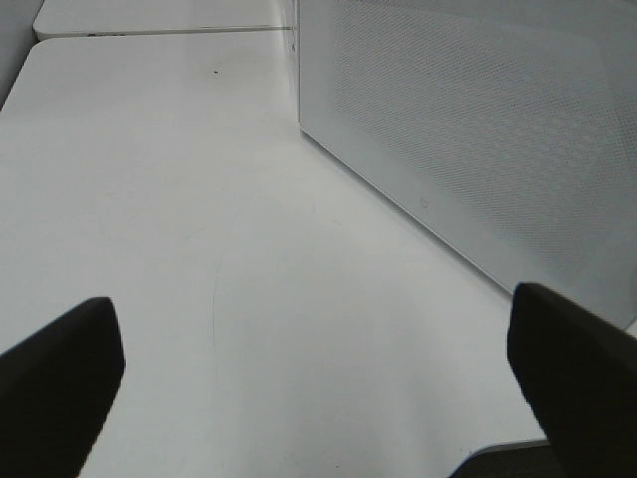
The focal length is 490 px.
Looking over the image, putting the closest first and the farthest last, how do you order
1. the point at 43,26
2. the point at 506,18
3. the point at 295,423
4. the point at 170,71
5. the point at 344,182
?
1. the point at 506,18
2. the point at 295,423
3. the point at 344,182
4. the point at 170,71
5. the point at 43,26

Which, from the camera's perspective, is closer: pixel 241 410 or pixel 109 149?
pixel 241 410

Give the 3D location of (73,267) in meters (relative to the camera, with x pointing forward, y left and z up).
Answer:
(0.443, 0.218, -0.045)

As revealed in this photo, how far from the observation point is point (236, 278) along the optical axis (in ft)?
1.44

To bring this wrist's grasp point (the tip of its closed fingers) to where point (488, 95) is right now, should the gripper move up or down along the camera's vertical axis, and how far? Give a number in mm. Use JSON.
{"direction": "up", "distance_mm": 113}

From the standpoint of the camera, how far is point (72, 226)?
1.554 ft

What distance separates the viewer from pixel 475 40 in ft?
1.02

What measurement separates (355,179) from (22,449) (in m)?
0.45

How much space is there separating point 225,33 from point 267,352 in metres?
0.50

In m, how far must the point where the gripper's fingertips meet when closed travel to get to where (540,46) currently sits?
0.24

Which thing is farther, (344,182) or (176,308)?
(344,182)

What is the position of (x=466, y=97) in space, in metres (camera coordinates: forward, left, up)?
(0.345, -0.105, 0.084)

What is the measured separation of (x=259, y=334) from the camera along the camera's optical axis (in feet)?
1.32

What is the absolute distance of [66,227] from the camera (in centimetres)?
47.3

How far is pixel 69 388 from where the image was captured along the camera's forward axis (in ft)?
0.32

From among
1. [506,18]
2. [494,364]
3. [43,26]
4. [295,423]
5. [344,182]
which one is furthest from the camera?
[43,26]

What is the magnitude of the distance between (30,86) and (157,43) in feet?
0.56

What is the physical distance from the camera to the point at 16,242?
0.46 m

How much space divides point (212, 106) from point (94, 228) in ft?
0.69

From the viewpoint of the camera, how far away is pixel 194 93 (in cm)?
61.7

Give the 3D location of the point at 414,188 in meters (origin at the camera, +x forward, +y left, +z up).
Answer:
(0.445, -0.089, 0.026)

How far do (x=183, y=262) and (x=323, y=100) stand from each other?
0.21m

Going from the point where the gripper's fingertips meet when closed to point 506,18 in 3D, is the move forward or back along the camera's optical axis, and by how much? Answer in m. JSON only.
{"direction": "forward", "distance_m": 0.166}

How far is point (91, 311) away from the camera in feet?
0.35

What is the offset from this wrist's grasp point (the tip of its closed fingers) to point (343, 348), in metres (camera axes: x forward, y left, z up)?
(0.275, -0.022, -0.074)

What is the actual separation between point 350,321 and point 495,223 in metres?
0.14

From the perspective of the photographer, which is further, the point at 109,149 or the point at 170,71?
the point at 170,71
